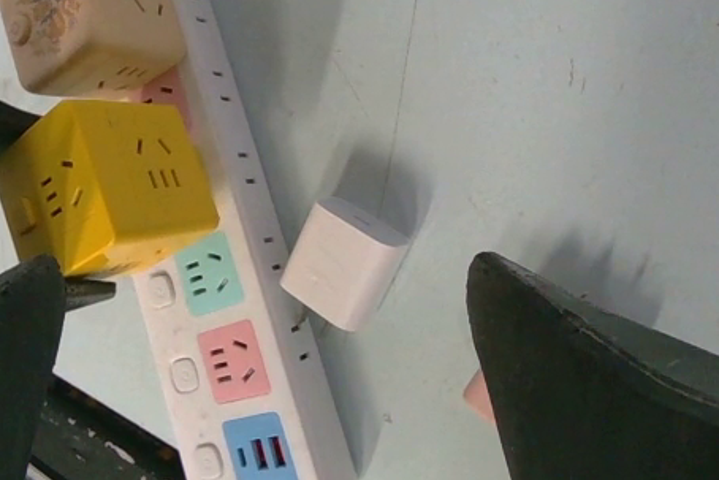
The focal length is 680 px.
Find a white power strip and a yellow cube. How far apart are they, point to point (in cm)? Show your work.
White power strip: pixel (262, 442), depth: about 30.4 cm
Yellow cube: pixel (98, 178), depth: about 24.7 cm
Gap in the image plane: about 13.2 cm
Depth gap = 30.4 - 24.7 = 5.7 cm
Distance = sqrt(gap in the image plane^2 + depth gap^2) = sqrt(13.2^2 + 5.7^2) = 14.4 cm
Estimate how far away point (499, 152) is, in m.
0.27
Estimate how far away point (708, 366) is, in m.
0.08
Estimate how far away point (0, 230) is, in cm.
45.7
